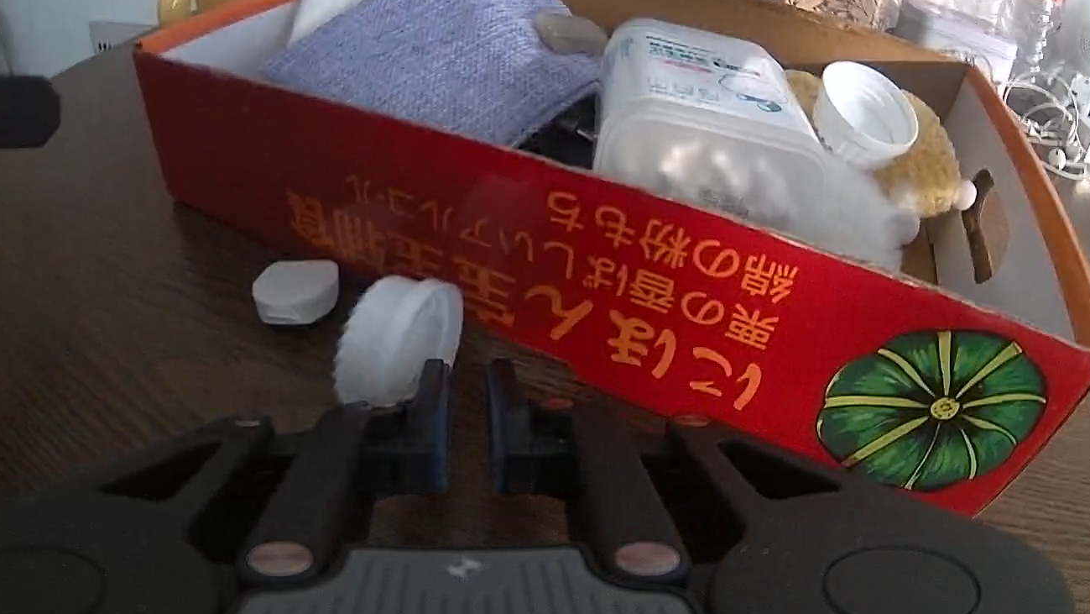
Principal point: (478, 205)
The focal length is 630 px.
### Could you estimate the x, y, z coordinates of the white lid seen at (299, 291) relative to the camera? I'd like them in inches, and the axes are x right, y down, z forward.
-2.0, 0.8, 7.4

